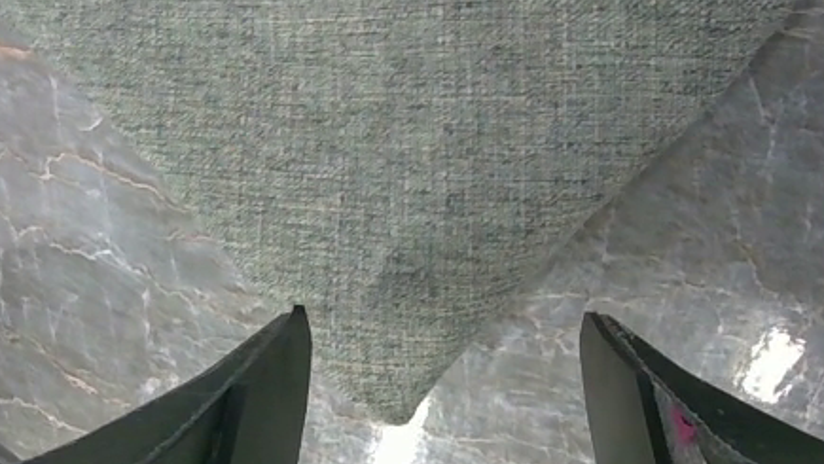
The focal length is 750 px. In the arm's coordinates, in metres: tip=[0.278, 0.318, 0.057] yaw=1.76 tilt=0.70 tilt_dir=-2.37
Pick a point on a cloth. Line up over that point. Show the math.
Cloth: pixel (396, 14)
Going straight down, the gripper lands at: (483, 296)
Gap right in the picture ~ -0.020 m
Gap up in the picture ~ 0.061 m
Picture right, in the arm's axes = (cos(yaw), sin(yaw)) = (cos(1.76), sin(1.76)) = (-0.188, 0.982)
Picture up, in the arm's axes = (-sin(yaw), cos(yaw)) = (-0.982, -0.188)
Move = gap right * picture right + gap up * picture up = -0.020 * (-0.188, 0.982) + 0.061 * (-0.982, -0.188) = (-0.056, -0.031) m
Target = tip + move = (0.278, 0.318) + (-0.056, -0.031) = (0.222, 0.287) m
Distance to move = sqrt((-0.056)**2 + (-0.031)**2) = 0.064 m
Lined up already (within 0.02 m)? 0.064 >= 0.02, so no
